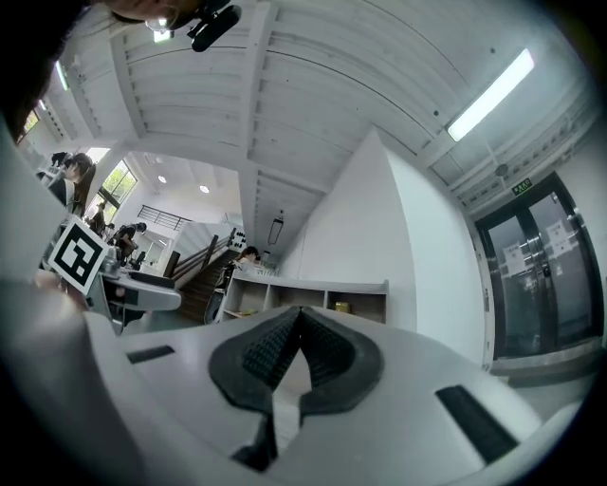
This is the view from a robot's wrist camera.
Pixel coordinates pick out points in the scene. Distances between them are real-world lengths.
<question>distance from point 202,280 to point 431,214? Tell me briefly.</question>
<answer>roughly 519 cm</answer>
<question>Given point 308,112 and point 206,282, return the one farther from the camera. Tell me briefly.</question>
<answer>Point 206,282 is the more distant one.</answer>
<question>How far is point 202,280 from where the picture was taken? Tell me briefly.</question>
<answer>Somewhere near 375 cm.</answer>
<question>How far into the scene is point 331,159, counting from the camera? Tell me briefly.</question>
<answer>Looks like 167 cm.</answer>
